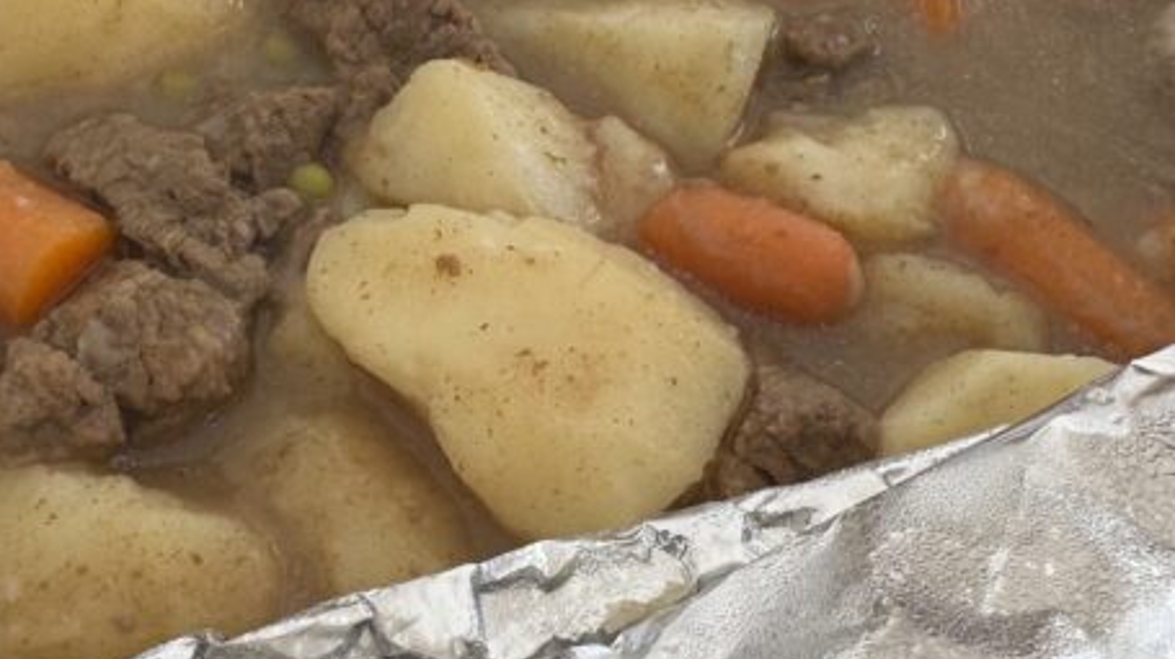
If I'm looking through this camera, how far away is the potato chunk near (x=535, y=360), in millimetres?
377 millimeters

So how far away from us is the surface at (x=925, y=567) in this picture, in millimetres?
335 millimeters

Depth of the beef chunk near (x=176, y=197) from the viewer, in millimetres?
411 millimeters

